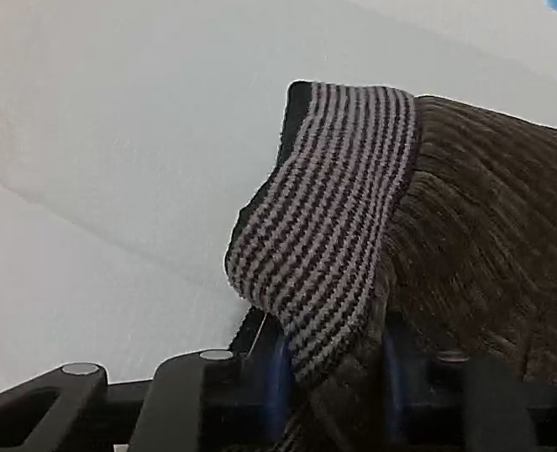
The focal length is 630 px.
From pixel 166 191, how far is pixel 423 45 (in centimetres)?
14.2

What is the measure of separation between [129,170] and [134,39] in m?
0.07

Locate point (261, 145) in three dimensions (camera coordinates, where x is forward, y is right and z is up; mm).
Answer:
(275, -8, 35)

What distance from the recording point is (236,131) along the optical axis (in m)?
0.28

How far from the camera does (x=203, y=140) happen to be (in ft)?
0.91

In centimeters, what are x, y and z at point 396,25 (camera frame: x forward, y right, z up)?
(29.5, 5.8, 9.9)

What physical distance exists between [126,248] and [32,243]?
4.4 cm

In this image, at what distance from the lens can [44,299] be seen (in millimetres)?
254

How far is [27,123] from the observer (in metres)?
0.28

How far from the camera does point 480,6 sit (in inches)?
11.77

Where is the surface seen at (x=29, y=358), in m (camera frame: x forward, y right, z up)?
(0.246, -0.105, -0.057)

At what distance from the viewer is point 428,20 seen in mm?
296

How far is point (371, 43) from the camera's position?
0.29 meters

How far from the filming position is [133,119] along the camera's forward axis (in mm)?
280

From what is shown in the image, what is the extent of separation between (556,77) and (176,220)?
0.20m

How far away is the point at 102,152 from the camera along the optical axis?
275 mm

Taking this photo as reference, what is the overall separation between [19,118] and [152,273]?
104 millimetres

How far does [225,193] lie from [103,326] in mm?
77
